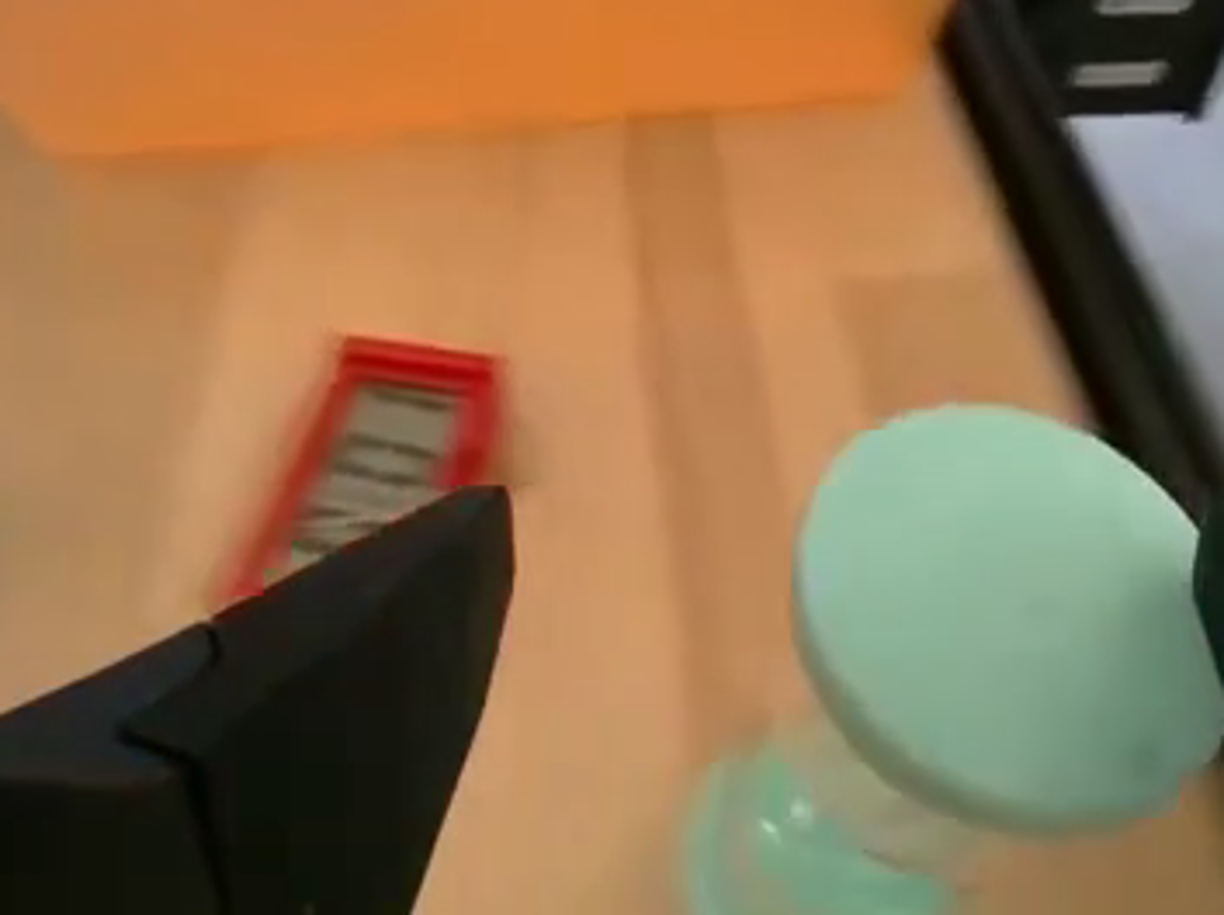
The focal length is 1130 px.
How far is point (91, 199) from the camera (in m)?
0.270
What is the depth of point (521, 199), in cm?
28.0
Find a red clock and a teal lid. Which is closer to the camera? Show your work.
Red clock: pixel (400, 434), depth ≈ 21.7 cm
Teal lid: pixel (1000, 639), depth ≈ 10.4 cm
Comparison: 10.4 < 21.7
Closer to the camera: teal lid
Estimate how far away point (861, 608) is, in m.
0.106
